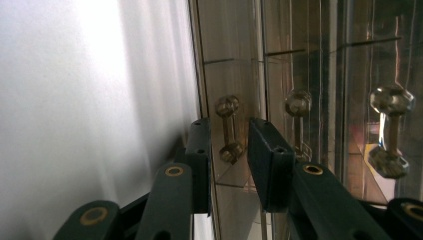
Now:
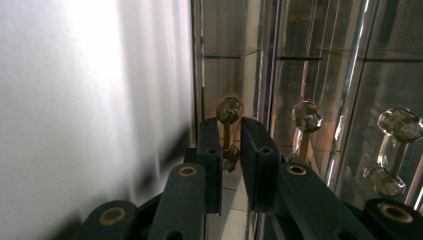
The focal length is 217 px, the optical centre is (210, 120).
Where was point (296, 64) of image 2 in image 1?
[283, 58]
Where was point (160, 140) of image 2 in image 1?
[161, 128]
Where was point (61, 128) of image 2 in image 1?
[73, 95]
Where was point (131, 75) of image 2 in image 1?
[132, 68]
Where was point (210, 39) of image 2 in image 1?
[207, 47]
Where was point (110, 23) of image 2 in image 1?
[114, 28]
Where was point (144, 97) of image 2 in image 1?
[145, 88]
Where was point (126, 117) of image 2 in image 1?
[128, 100]
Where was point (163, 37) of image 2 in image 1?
[162, 44]
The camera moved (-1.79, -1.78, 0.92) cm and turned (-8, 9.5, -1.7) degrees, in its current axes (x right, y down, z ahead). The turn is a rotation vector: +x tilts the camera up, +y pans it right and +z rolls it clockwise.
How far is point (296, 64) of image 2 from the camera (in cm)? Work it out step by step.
Same point in image 1: (283, 58)
Lens distortion: small
With the camera's turn undone = (283, 58) rotated by (8, -9.5, 1.7) degrees = (250, 29)
Disparity in x = 250 - 296 = -46 px
Pixels from centre = 250 - 210 = 40 px
Depth = (focal length * move right - pixels from centre * move ahead) / disparity = (217 * (-1.79) - 40 * 0.92) / (-46) = (-388.43 - 36.8) / (-46) = -425.23 / (-46) = 9.2 cm
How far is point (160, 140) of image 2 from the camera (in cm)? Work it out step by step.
Same point in image 1: (161, 128)
Lens distortion: small
With the camera's turn undone = (161, 128) rotated by (8, -9.5, 1.7) degrees = (121, 95)
Disparity in y = 95 - 140 = -45 px
Pixels from centre = 95 - 120 = -25 px
Depth = (focal length * move down - pixels from centre * move ahead) / disparity = (217 * (-1.78) - (-25) * 0.92) / (-45) = (-386.26 - (-23)) / (-45) = -363.26 / (-45) = 8.1 cm
